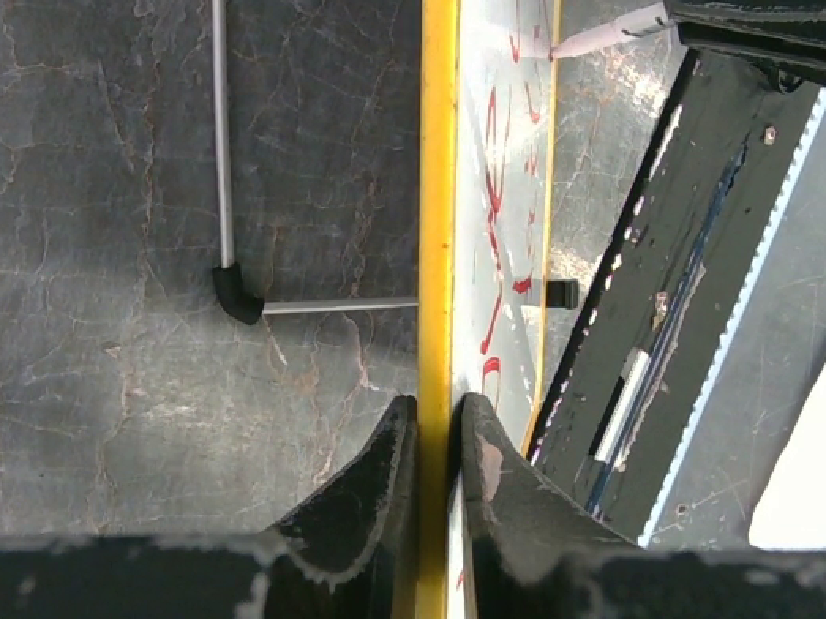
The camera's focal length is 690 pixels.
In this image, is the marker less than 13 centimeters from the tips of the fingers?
no

